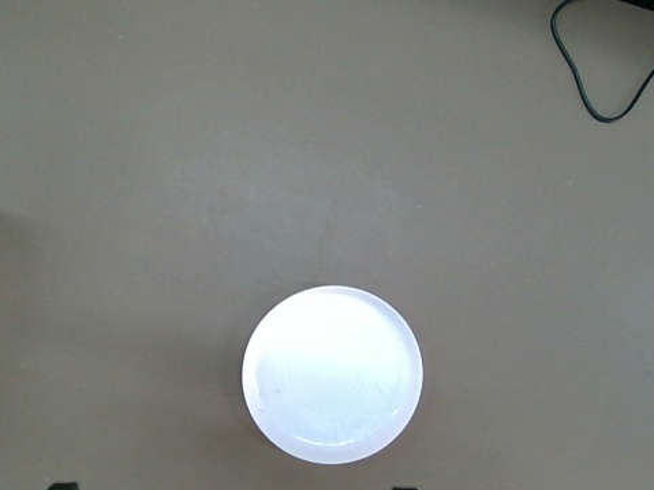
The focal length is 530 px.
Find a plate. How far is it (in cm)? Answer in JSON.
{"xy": [333, 363], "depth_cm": 54.9}
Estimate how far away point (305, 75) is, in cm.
53.3
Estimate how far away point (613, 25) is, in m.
0.53
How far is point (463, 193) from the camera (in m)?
0.54
